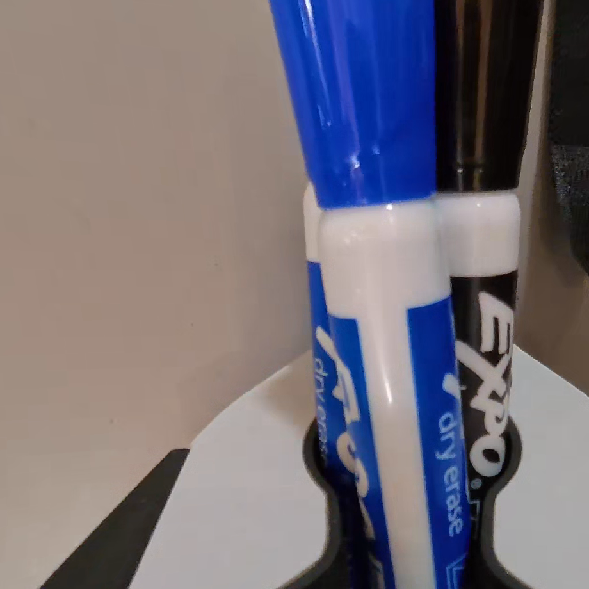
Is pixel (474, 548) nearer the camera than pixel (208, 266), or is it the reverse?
pixel (474, 548)
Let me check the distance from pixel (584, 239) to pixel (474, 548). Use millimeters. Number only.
97
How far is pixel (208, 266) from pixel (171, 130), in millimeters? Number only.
32
